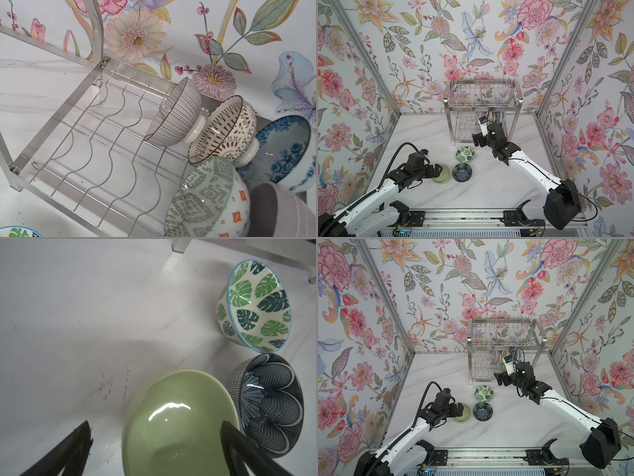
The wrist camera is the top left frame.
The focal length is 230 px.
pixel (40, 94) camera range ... 45 centimeters
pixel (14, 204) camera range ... 30 centimeters
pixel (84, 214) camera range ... 33 centimeters
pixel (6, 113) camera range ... 40 centimeters
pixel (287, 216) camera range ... 25 centimeters
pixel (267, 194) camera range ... 28 centimeters
